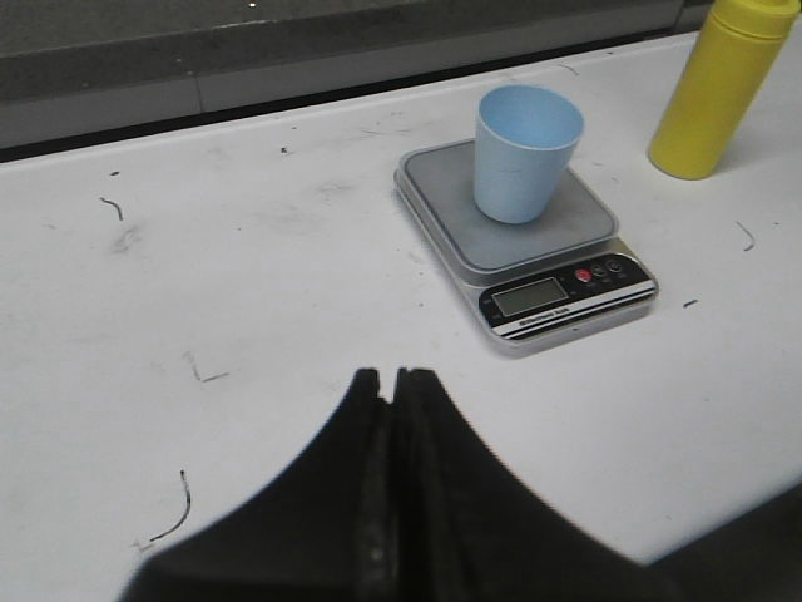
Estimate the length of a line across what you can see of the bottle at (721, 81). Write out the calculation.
Physical size ≈ 6.1 cm
Edges: (687, 64), (753, 97)
Size in pixels = sqrt((753 - 687)^2 + (97 - 64)^2) = 74 px
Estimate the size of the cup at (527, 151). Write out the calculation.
Physical size ≈ 10.0 cm
Edges: (523, 222), (532, 86)
Size in pixels = sqrt((532 - 523)^2 + (222 - 86)^2) = 136 px
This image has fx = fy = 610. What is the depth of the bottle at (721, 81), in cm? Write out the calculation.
Distance = focal length * physical size / size in pixels = 610 * 6.1 / 74 = 50.3 cm
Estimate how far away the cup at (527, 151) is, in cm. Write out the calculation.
Distance = focal length * physical size / size in pixels = 610 * 10.0 / 136 = 44.9 cm
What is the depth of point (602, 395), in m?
0.425
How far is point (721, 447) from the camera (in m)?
0.406
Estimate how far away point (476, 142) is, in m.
0.444
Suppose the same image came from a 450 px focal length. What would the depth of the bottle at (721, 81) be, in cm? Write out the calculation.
Distance = focal length * physical size / size in pixels = 450 * 6.1 / 74 = 37.1 cm
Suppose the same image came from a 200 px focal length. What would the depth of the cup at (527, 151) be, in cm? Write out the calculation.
Distance = focal length * physical size / size in pixels = 200 * 10.0 / 136 = 14.7 cm
